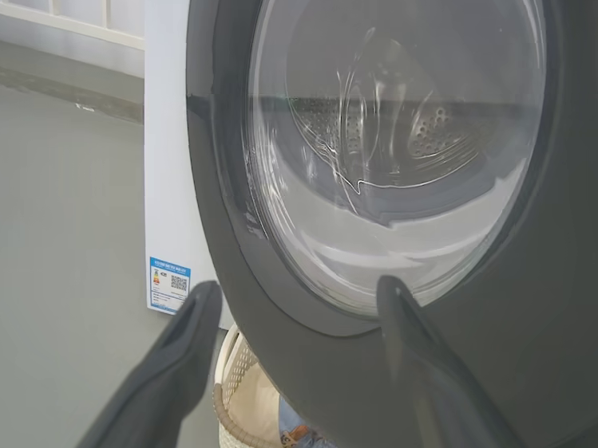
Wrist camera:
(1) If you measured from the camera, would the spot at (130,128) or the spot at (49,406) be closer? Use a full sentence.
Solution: From the camera's viewpoint, the closer of the spot at (130,128) and the spot at (49,406) is the spot at (49,406).
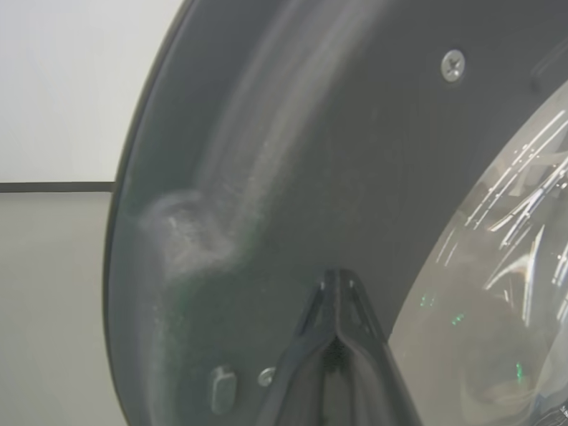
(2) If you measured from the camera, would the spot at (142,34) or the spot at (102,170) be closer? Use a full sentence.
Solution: From the camera's viewpoint, the closer of the spot at (142,34) and the spot at (102,170) is the spot at (142,34).
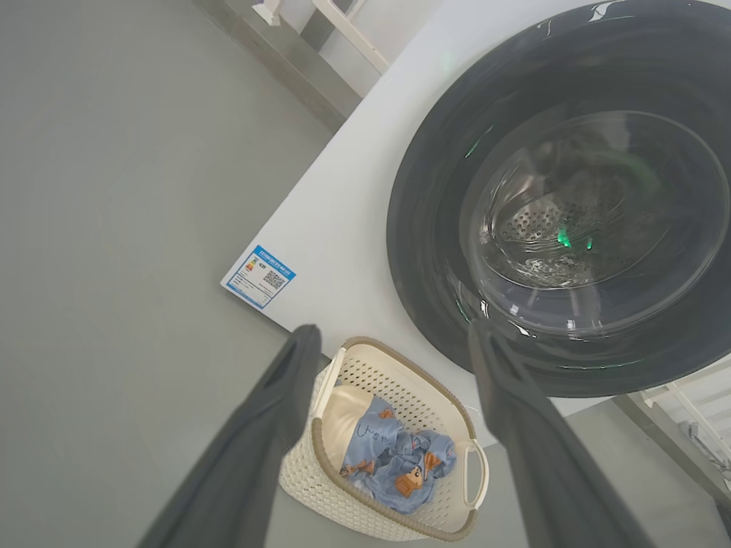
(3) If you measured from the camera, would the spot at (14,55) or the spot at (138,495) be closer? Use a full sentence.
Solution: From the camera's viewpoint, the closer of the spot at (14,55) and the spot at (138,495) is the spot at (138,495).
